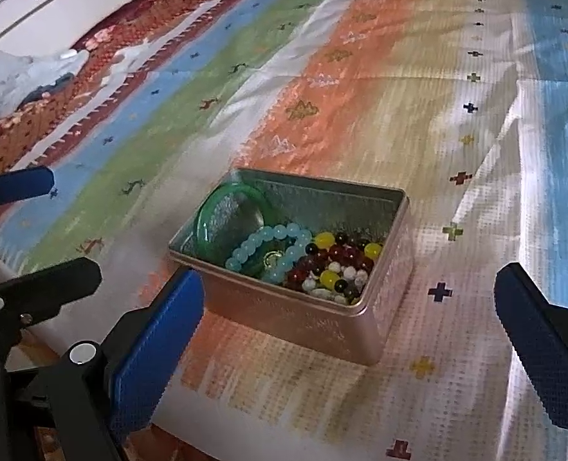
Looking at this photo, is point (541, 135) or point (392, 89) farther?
point (392, 89)

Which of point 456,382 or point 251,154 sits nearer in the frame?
point 456,382

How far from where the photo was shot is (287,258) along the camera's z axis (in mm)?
296

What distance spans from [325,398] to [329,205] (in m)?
0.131

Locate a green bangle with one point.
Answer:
[222, 207]

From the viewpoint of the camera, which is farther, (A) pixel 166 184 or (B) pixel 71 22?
(B) pixel 71 22

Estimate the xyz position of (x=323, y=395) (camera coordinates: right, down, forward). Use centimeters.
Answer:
(2.0, 10.3, 22.9)

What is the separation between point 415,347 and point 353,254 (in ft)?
0.276

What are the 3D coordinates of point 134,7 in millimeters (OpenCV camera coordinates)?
(-453, -597, 932)

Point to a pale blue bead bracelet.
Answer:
(264, 245)

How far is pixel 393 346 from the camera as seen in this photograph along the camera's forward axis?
235 mm

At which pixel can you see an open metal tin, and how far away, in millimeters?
[293,312], 219 millimeters

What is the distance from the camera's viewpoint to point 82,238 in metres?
0.387

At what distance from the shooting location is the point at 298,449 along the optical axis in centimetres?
21.1

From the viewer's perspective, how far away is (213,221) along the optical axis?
0.289m

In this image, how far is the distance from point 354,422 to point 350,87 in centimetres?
37.5

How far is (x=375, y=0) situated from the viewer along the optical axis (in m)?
0.607

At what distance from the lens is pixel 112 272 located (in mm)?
345

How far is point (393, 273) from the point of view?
22.2 cm

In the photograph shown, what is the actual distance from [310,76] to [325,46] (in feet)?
0.287
